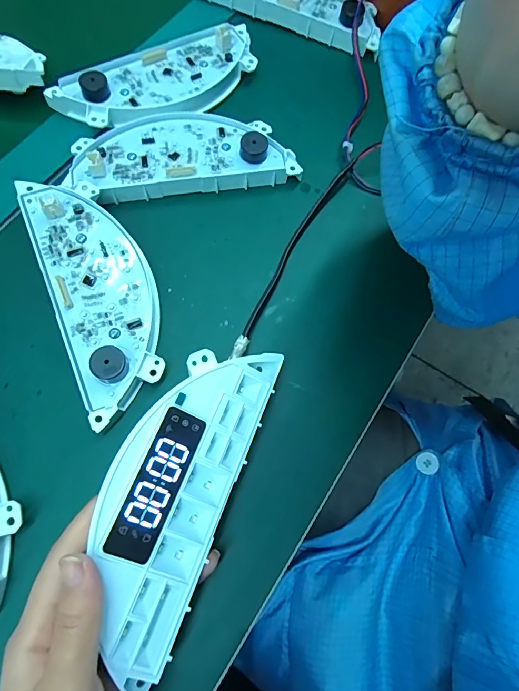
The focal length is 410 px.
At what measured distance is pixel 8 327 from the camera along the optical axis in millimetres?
281

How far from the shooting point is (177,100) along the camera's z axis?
330 mm

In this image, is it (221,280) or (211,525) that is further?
(221,280)

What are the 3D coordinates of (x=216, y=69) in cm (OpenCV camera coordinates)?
(-3.7, -23.3, 34.6)

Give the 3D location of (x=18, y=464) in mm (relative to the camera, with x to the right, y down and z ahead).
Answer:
(-146, 72, 248)

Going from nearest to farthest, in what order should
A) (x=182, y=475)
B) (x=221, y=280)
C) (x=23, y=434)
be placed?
1. (x=182, y=475)
2. (x=23, y=434)
3. (x=221, y=280)

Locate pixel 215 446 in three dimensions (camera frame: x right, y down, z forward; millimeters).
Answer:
(-24, 56, 227)

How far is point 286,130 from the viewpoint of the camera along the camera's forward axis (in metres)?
0.35

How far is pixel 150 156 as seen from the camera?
31.4cm

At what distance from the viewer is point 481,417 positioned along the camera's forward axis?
1.414 ft

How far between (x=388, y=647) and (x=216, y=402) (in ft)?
0.93

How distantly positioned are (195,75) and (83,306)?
0.725 feet

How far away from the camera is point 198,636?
225 mm

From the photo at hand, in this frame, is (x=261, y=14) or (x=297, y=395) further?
(x=261, y=14)

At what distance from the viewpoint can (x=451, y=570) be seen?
314 millimetres

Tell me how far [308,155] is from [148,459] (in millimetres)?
272

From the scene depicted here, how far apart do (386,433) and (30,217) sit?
34.4cm

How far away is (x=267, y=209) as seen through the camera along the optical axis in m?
0.32

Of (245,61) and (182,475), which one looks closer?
(182,475)

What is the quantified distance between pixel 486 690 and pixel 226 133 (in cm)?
40.1

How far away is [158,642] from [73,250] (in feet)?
0.78

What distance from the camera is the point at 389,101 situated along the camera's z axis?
0.470 ft

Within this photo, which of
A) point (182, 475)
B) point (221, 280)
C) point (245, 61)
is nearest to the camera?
point (182, 475)
